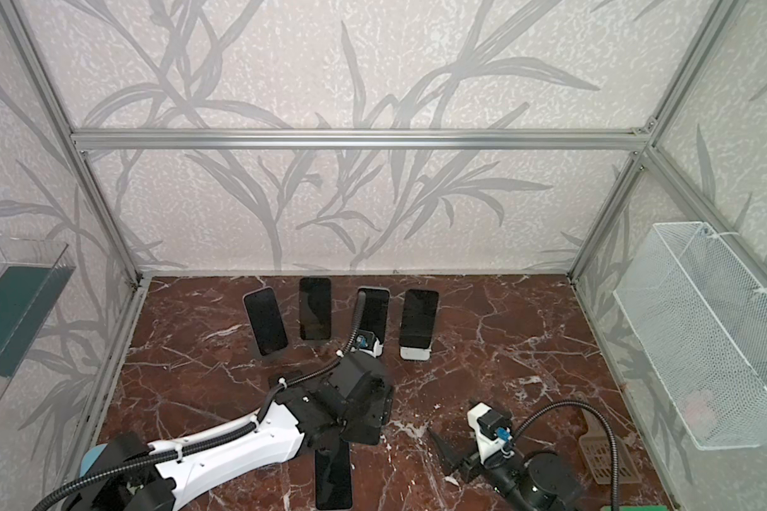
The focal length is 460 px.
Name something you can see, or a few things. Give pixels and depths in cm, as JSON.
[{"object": "dark phone", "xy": [415, 335], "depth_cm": 104.7}, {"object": "brown slotted tray", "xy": [625, 471], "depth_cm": 89.9}, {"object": "pink-edged phone", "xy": [262, 305], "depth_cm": 99.1}, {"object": "white stand", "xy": [407, 352], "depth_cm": 107.5}]
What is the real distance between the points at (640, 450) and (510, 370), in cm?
29.0
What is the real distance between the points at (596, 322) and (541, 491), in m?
0.749
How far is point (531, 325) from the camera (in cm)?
115.6
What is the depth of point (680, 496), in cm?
92.3
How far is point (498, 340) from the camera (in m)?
1.115
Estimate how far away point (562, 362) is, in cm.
107.5
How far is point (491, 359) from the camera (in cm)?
108.0
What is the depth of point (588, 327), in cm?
114.8
